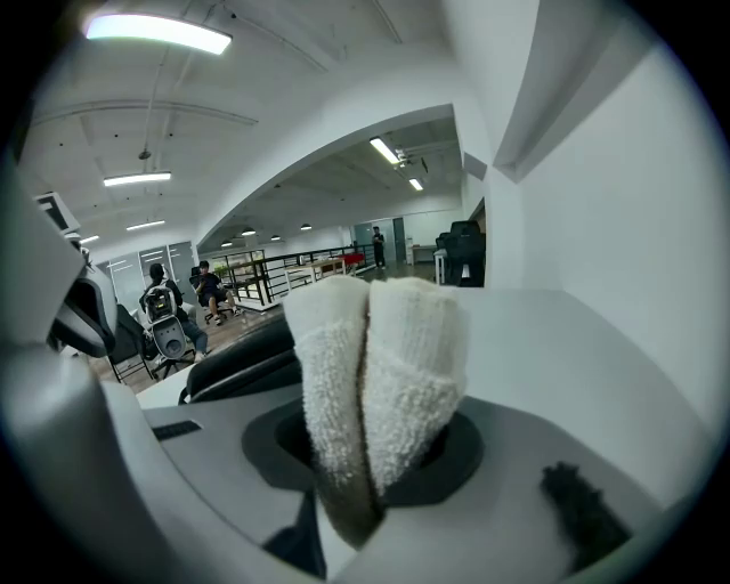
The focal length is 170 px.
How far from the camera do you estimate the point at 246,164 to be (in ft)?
7.230

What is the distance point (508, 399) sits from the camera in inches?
6.66

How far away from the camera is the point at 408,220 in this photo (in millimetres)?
5504

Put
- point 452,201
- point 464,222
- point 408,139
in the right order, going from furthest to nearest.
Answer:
point 452,201, point 408,139, point 464,222

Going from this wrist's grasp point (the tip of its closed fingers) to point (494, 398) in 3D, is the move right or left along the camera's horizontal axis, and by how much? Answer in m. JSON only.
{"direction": "right", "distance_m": 0.175}

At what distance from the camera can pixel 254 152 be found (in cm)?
203.5

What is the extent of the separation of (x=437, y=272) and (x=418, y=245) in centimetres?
328.7

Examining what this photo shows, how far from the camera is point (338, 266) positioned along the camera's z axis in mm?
4228

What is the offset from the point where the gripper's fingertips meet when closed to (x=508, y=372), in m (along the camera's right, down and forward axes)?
(0.228, 0.071, 0.107)

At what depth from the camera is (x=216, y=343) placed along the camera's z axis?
6.334 ft

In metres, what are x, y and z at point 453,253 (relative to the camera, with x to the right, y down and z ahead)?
(1.003, -0.477, 1.878)

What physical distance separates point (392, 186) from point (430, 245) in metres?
2.399

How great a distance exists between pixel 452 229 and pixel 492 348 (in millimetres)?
1895

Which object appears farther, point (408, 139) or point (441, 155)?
point (441, 155)

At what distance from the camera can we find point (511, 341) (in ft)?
0.924

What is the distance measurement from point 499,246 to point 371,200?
17.566 feet

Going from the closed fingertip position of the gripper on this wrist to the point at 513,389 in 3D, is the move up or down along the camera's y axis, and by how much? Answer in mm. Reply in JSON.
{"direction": "down", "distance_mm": 82}

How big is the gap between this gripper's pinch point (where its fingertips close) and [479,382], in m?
0.214

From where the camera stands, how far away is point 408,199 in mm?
5262

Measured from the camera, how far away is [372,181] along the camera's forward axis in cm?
528.0

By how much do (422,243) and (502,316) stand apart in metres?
5.677

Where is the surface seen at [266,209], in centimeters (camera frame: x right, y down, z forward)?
(-332.5, -277.7, 480.7)

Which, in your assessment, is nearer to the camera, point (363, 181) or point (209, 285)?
point (209, 285)

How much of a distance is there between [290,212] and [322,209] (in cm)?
107.7

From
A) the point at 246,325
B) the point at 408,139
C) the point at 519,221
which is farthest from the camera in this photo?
the point at 408,139

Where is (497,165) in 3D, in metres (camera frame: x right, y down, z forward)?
(0.893, -0.885, 0.851)

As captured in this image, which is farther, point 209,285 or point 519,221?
point 209,285
